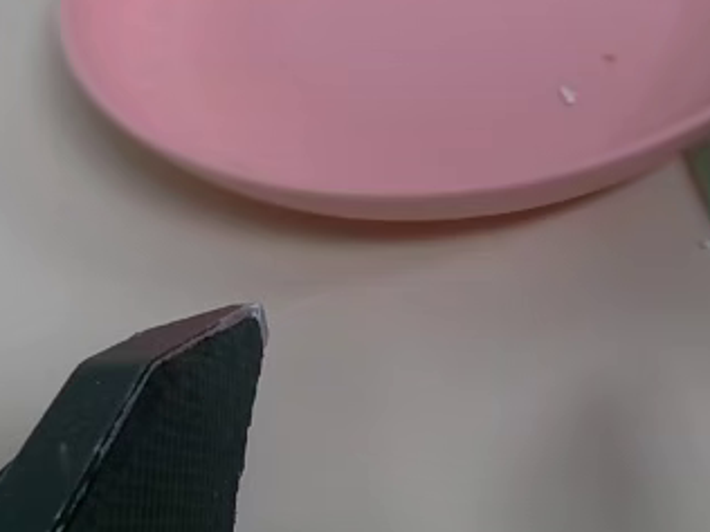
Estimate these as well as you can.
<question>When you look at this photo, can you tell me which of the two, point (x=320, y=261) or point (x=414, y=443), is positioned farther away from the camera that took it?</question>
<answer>point (x=320, y=261)</answer>
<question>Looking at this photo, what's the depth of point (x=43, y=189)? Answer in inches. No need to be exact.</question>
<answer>9</answer>
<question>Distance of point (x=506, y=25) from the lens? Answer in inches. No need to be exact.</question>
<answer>9</answer>
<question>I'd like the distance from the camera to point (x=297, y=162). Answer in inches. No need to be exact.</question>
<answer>8</answer>
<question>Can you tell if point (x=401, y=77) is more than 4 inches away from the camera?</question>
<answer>Yes.</answer>
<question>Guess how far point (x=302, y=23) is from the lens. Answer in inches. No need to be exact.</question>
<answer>9</answer>
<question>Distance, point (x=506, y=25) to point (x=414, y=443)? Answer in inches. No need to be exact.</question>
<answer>5</answer>
